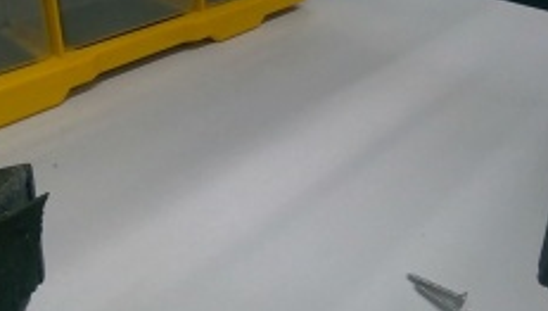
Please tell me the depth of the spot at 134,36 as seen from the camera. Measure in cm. 34.7 centimeters
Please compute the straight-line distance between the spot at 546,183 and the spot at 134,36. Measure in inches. 10.7 inches
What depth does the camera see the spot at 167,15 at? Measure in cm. 37.1 centimeters
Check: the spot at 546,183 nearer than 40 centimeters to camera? Yes
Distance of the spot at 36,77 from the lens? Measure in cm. 29.3 centimeters
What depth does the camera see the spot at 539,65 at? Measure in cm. 42.5 centimeters
